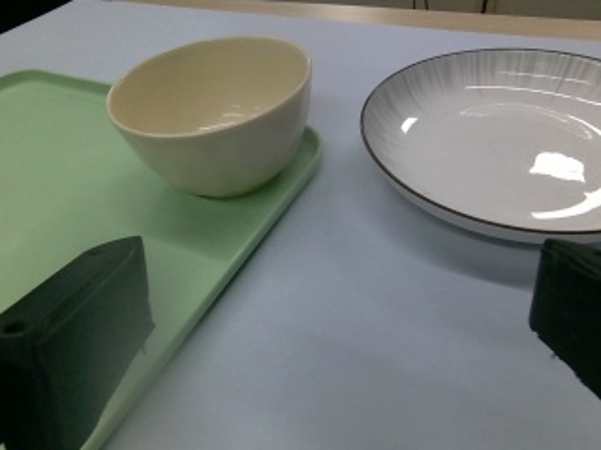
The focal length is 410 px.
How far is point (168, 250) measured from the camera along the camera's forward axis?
0.770 ft

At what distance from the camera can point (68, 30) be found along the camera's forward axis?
1.721 feet

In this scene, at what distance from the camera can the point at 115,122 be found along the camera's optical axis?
0.691 ft

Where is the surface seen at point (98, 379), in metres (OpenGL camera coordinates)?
(-0.035, -0.027, -0.070)

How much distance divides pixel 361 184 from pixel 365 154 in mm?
31

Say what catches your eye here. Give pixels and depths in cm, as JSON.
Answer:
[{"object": "white plate", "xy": [534, 135], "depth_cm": 26.3}, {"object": "cream bowl", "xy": [213, 111], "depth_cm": 29.5}]

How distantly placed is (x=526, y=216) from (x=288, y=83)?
0.17m

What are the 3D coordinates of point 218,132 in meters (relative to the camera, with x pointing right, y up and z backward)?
(-0.039, 0.045, -0.196)

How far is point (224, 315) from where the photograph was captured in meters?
0.20

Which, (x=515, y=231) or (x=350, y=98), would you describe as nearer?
(x=515, y=231)

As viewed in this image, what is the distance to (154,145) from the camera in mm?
205

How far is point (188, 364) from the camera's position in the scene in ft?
0.61

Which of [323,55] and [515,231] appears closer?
[515,231]

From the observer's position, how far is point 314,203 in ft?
0.82

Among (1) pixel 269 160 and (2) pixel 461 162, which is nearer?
(1) pixel 269 160

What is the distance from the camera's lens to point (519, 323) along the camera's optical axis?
7.11 inches

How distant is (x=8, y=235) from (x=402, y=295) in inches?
9.72
